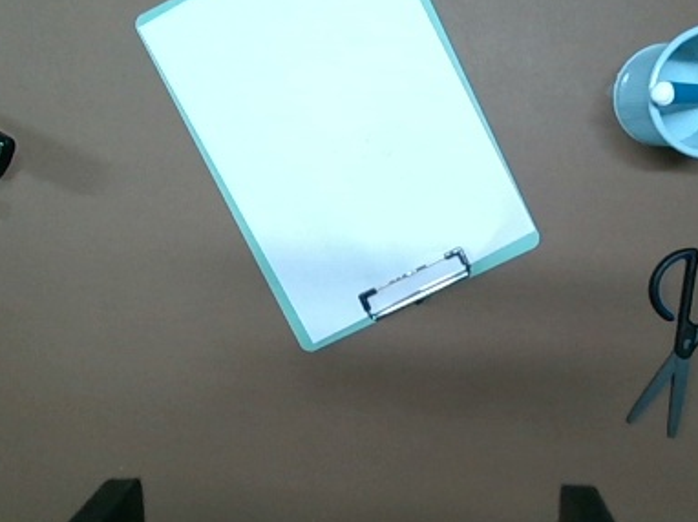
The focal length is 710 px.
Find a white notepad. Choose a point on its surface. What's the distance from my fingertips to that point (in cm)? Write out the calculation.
Where the fingertips would meet: pixel (357, 501), depth: about 16.4 cm
White notepad: pixel (309, 66), depth: about 56.9 cm
Ahead = object depth - fingertip depth = 56.9 - 16.4 = 40.5 cm
Right of the fingertips: about -6.5 cm
Down from the fingertips: about -20.3 cm
Total distance = sqrt(ahead^2 + right^2 + down^2) = sqrt(40.5^2 + (-6.5)^2 + (-20.3)^2) = 45.8 cm
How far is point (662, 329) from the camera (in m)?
0.59
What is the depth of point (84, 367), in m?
0.61
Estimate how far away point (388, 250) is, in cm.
58.9
